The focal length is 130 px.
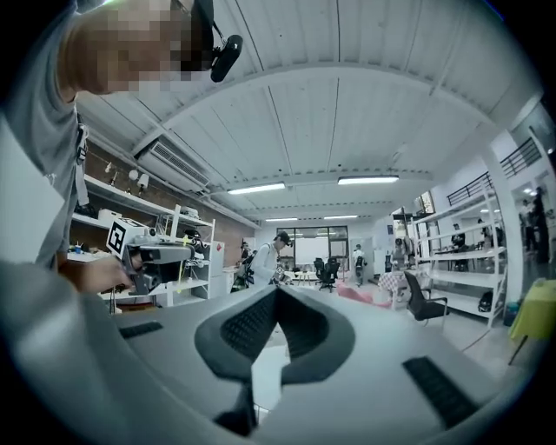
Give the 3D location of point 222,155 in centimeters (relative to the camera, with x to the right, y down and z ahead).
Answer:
(-92.2, -107.8, 195.3)

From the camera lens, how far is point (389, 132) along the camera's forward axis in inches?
51.06

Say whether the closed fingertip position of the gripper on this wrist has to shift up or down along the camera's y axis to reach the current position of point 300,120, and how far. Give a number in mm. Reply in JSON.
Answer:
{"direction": "up", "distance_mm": 1270}

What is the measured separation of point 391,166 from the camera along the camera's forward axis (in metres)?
1.970

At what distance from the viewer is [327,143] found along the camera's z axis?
1707mm

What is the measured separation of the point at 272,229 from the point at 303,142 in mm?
3521

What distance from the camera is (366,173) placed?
7.338 ft

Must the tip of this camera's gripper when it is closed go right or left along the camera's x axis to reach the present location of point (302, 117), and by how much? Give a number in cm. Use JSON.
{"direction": "right", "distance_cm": 29.6}

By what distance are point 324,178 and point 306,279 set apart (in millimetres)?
3595

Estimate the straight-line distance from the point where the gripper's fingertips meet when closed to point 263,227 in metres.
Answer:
4.863

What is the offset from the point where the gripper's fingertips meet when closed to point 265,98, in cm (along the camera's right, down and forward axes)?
(-13.3, -134.6, 99.3)

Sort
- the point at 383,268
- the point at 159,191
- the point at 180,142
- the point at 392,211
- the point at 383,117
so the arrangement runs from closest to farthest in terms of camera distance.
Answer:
1. the point at 383,117
2. the point at 180,142
3. the point at 159,191
4. the point at 392,211
5. the point at 383,268

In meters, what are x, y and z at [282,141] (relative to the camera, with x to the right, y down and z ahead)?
(0.059, -1.131, 1.715)

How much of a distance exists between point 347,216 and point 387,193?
4.827ft

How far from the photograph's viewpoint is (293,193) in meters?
3.370

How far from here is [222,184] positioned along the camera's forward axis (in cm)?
287.3

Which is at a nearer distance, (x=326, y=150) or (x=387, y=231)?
(x=326, y=150)

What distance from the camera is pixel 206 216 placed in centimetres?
327.2

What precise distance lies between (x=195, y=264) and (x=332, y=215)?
3922 millimetres

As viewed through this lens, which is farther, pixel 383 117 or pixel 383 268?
pixel 383 268

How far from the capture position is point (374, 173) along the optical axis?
219.7cm

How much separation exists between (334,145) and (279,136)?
2.736 ft

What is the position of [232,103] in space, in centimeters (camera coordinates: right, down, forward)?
(-51.1, -128.9, 112.9)

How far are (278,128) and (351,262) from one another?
14.988 ft

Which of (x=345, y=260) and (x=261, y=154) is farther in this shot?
(x=345, y=260)

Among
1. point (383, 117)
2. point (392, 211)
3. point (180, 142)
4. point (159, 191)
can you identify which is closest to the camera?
point (383, 117)

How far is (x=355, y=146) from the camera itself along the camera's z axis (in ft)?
5.504
